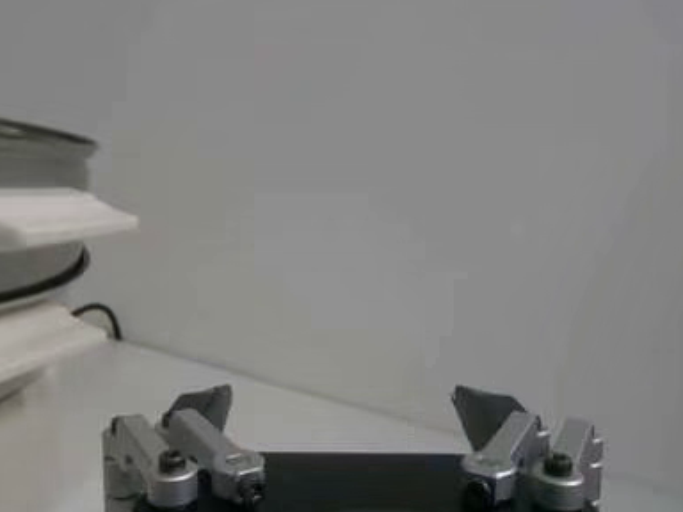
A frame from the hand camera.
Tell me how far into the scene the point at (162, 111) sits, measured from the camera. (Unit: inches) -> Somewhere near 23.2in.
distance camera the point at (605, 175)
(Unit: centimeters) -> Looks like 50.0cm.
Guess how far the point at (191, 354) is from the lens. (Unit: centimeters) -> The camera is 61.3cm from the point at (191, 354).
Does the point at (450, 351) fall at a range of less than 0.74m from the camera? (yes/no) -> Yes
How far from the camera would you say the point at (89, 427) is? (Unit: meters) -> The depth is 0.451m.
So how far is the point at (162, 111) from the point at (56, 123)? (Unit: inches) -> roughly 5.1in
